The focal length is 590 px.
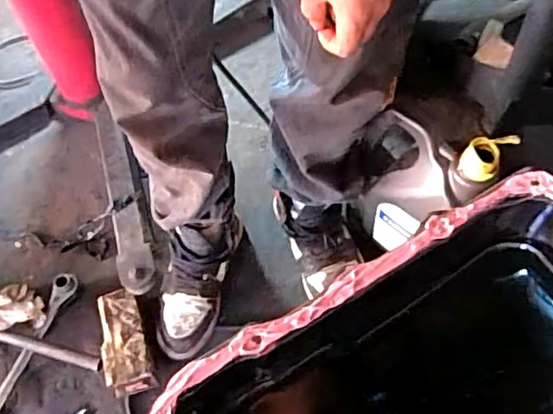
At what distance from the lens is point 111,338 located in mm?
912

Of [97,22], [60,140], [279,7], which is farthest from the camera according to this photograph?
[60,140]

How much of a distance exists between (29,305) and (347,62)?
2.246ft

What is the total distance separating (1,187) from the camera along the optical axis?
114.3 cm

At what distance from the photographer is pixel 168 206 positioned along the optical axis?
84.2cm

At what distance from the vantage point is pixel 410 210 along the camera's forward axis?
83.5 centimetres

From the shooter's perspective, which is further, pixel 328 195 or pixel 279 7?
pixel 328 195

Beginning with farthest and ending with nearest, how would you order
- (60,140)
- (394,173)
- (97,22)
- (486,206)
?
(60,140)
(394,173)
(97,22)
(486,206)

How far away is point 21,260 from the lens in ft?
3.485

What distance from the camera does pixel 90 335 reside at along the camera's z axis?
100.1 cm

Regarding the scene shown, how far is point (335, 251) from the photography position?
38.47 inches

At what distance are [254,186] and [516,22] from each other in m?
0.643

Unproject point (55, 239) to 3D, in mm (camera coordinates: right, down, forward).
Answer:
(-412, 61, 1090)

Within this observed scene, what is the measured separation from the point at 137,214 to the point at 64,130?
1.059ft

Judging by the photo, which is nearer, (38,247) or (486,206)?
(486,206)

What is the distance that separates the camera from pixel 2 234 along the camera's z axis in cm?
108.3

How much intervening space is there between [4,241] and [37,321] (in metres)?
0.198

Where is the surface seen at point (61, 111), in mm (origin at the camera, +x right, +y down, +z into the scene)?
(-447, -199, 1222)

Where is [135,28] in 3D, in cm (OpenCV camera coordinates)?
(-13.3, -16.8, 56.0)

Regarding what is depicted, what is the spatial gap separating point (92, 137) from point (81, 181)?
0.335 feet

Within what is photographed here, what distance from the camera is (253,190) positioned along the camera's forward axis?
44.08 inches

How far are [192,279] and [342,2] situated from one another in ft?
1.847

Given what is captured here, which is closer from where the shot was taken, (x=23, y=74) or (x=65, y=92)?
(x=65, y=92)
